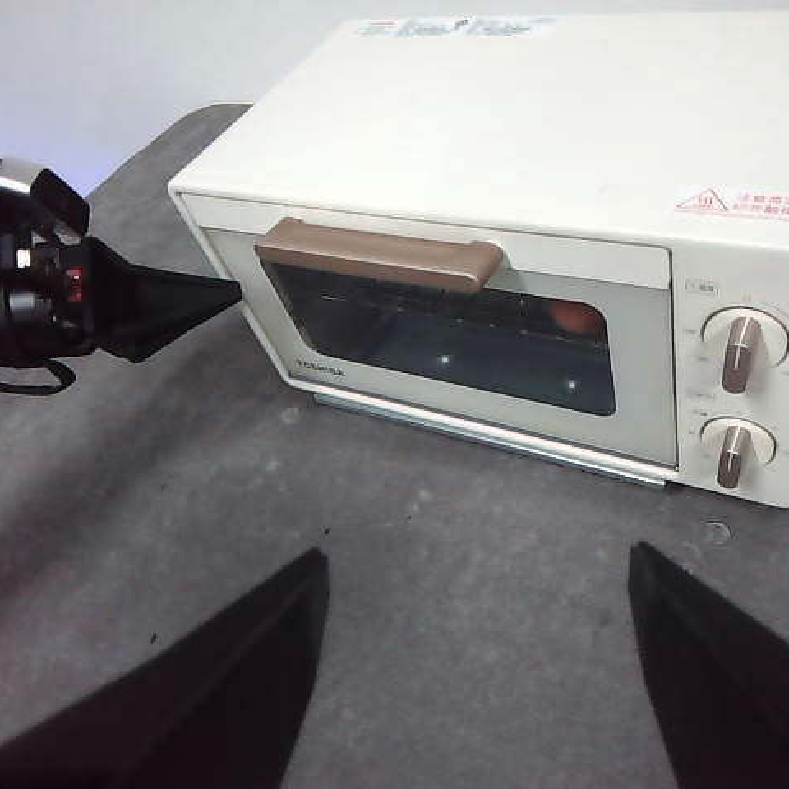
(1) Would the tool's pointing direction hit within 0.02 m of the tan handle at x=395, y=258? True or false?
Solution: false
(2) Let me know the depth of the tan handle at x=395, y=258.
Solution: around 0.357 m
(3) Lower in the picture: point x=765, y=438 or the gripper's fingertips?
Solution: the gripper's fingertips
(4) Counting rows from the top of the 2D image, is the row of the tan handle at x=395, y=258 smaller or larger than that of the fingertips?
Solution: smaller
